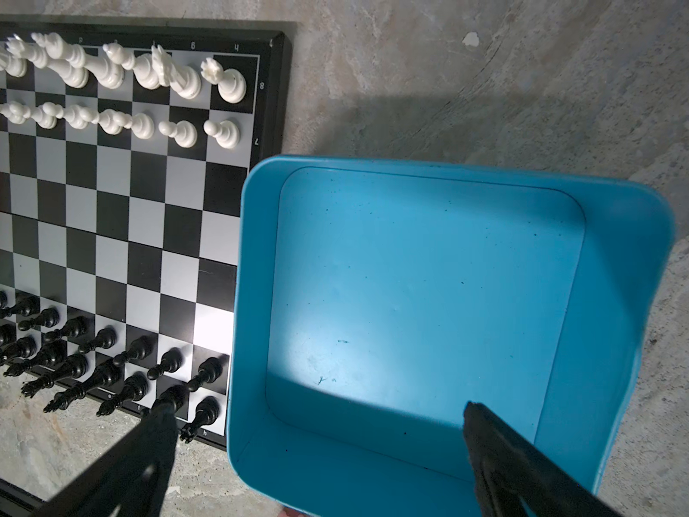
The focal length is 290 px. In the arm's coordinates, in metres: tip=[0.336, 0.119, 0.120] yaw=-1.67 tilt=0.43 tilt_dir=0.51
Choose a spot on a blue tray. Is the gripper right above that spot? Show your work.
Blue tray: pixel (247, 269)
Where the gripper would land: (356, 312)
Gap right in the image ≈ -0.057 m
Gap up in the image ≈ 0.034 m
Image right, in the arm's axes = (cos(yaw), sin(yaw)) = (cos(-1.67), sin(-1.67)) = (-0.099, -0.995)
Image up, in the arm's axes = (-sin(yaw), cos(yaw)) = (0.995, -0.099)
Move = gap right × image right + gap up × image up = -0.057 × (-0.099, -0.995) + 0.034 × (0.995, -0.099) = (0.039, 0.053) m
Goal = tip + move = (0.336, 0.119) + (0.039, 0.053) = (0.375, 0.172) m
Length of the move = √(0.039² + 0.053²) = 0.066 m
Lined up (within 0.02 m)? 0.066 ≥ 0.02, so no
